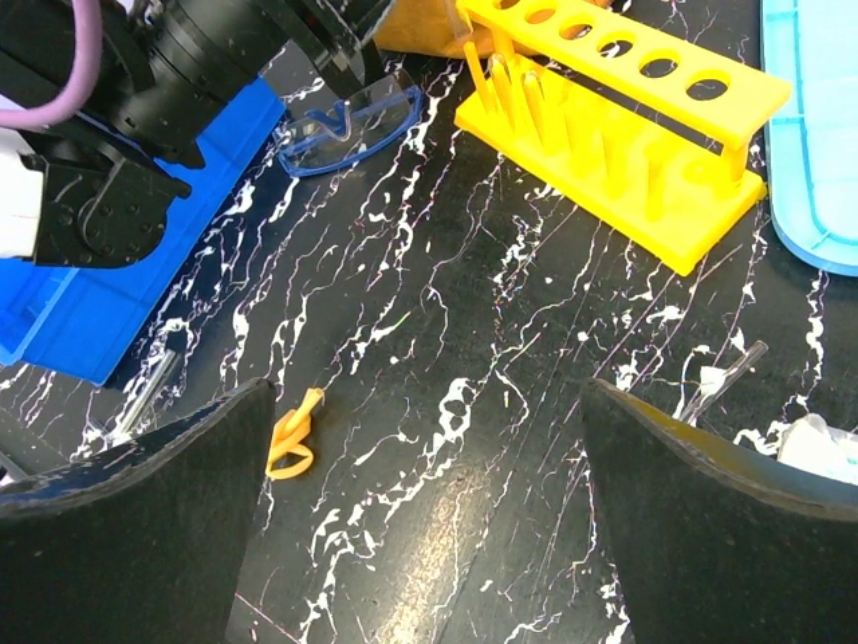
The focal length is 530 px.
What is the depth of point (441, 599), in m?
0.32
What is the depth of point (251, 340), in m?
0.45
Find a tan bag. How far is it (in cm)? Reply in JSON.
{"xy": [418, 27], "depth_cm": 44.9}
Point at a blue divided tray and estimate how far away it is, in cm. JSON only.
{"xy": [70, 321], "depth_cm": 44.4}
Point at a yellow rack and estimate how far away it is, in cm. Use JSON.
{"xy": [672, 193], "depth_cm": 34.5}
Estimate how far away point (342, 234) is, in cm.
45.6
